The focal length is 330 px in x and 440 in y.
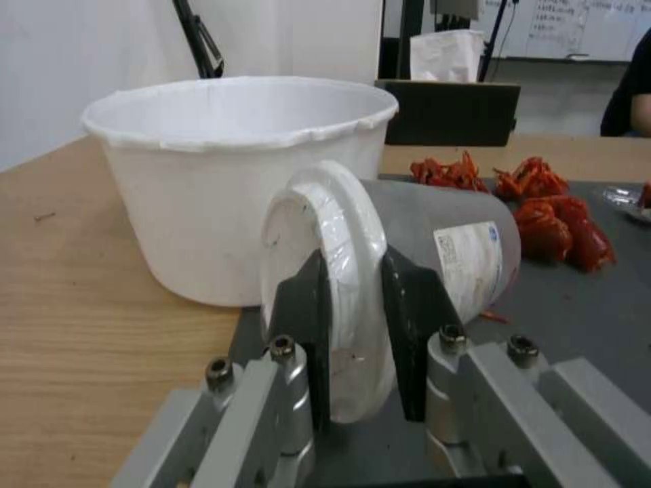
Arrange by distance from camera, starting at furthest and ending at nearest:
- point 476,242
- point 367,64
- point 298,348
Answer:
point 367,64
point 476,242
point 298,348

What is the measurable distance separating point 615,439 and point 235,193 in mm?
168

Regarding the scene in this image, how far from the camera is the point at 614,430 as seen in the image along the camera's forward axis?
0.208 feet

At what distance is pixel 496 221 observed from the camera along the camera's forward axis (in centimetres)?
19.3

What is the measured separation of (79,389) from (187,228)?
0.284ft

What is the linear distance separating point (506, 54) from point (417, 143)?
2.27 m

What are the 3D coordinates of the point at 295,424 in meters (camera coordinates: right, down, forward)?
(-0.008, 0.036, 0.090)

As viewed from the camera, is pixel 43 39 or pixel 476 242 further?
pixel 43 39

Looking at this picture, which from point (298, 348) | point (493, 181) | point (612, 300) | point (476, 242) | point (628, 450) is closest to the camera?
point (628, 450)

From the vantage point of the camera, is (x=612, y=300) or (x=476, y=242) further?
(x=612, y=300)

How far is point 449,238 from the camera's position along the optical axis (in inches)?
6.44

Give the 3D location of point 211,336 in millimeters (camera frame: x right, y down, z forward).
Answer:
(-73, 43, 211)

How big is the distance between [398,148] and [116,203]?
409 mm

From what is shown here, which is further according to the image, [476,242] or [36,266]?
[36,266]

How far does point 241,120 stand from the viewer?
0.34 m

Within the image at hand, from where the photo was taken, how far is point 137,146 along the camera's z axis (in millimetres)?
172

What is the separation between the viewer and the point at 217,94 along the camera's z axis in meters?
0.32

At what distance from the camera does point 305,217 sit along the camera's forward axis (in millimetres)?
144

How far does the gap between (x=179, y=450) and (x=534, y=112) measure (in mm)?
3221

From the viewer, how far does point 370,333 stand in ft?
0.42

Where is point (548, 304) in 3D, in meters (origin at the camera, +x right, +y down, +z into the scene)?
(0.163, 0.031, 0.237)

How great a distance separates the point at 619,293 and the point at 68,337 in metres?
0.39

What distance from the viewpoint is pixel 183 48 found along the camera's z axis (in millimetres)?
609
